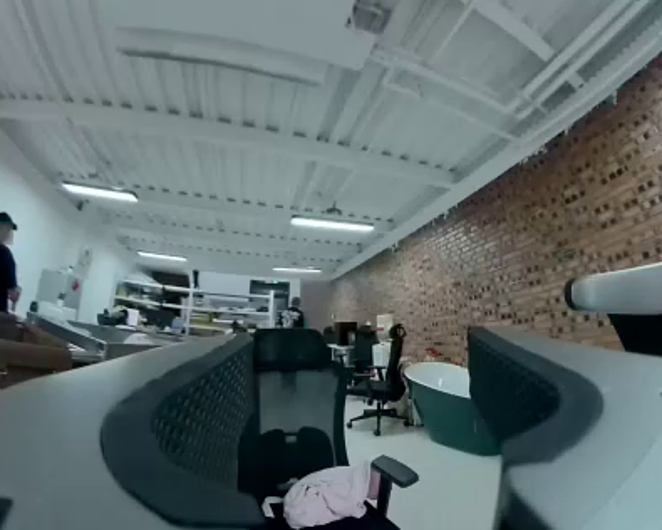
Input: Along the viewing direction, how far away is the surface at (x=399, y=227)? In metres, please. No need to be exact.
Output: ~3.98 m
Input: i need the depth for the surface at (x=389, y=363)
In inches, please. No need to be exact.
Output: ~110 in
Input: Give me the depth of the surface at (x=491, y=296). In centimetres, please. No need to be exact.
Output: ~226 cm
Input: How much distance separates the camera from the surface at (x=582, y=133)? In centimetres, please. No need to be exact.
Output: ~123 cm
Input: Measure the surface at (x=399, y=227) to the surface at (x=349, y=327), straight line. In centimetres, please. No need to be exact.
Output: ~242 cm
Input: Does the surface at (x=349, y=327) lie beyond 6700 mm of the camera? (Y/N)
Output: N
